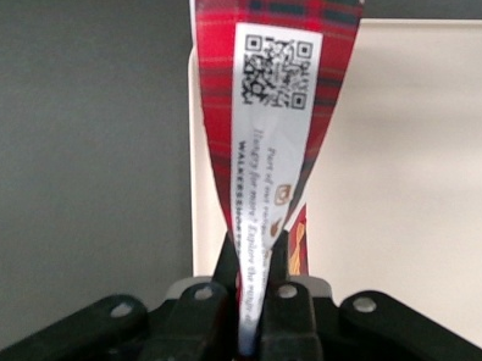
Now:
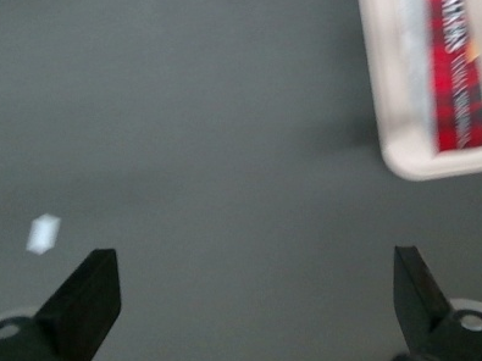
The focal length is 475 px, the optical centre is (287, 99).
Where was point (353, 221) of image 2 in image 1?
out of view
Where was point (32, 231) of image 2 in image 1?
out of view
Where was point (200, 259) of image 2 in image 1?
out of view
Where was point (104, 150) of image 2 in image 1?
out of view
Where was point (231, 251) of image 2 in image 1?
out of view
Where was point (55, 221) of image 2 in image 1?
out of view
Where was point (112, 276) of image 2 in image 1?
on the gripper
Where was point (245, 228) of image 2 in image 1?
out of view
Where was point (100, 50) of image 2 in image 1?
out of view
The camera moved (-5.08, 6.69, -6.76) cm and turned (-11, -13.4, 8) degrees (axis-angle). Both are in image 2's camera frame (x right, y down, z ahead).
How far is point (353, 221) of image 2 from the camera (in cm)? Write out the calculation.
Match in image 1: out of view, so can't triangulate
Depth by eye ≈ 45.9 cm
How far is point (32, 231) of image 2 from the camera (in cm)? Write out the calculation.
Match in image 1: out of view, so can't triangulate
Depth by eye ≈ 48.1 cm
